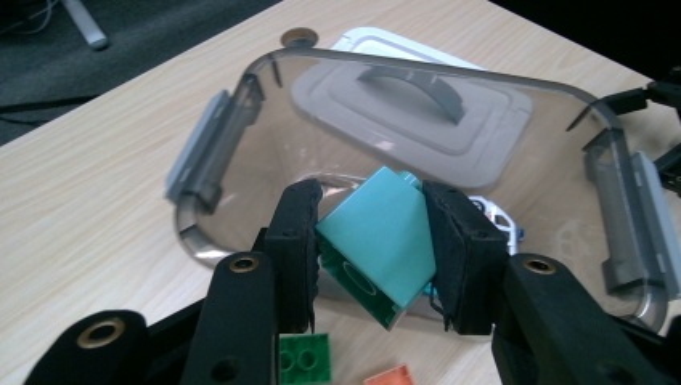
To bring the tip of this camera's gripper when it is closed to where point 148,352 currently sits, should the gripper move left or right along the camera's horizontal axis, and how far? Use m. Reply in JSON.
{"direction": "left", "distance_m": 0.043}

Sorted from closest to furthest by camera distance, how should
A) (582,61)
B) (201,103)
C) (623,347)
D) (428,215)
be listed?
(623,347) < (428,215) < (201,103) < (582,61)

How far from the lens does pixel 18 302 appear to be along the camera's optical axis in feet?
0.939

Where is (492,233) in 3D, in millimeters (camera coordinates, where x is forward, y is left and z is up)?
(77, -34, -9)

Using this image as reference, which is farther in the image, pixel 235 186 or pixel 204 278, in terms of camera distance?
pixel 204 278

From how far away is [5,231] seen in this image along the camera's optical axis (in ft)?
1.047

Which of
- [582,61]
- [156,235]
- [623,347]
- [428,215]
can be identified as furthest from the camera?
[582,61]

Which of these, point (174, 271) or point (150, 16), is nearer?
point (174, 271)

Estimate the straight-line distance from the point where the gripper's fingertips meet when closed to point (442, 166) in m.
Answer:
0.226

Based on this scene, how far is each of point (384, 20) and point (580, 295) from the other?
1.594ft

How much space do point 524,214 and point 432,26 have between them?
299mm

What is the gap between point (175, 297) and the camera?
0.940 ft

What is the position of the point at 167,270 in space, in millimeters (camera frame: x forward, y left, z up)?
(299, 148, -67)

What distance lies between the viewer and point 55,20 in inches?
60.92

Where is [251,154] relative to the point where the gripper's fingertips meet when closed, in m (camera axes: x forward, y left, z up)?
(0.135, 0.073, 0.035)

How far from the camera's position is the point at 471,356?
0.261 m

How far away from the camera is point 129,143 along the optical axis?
14.59 inches

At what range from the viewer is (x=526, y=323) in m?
0.062

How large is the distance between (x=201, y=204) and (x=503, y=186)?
0.255 meters

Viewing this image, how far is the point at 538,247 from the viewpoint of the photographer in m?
0.265

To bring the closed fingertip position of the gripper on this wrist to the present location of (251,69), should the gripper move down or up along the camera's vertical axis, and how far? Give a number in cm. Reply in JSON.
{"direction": "up", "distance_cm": 9.1}

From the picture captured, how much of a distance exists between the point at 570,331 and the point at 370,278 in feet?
0.160

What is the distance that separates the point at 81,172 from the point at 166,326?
0.371 meters

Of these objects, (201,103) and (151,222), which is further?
(201,103)

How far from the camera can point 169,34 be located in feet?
4.881

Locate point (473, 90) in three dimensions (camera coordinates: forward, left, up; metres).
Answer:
(0.239, -0.091, 0.070)

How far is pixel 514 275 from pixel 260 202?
0.230 m
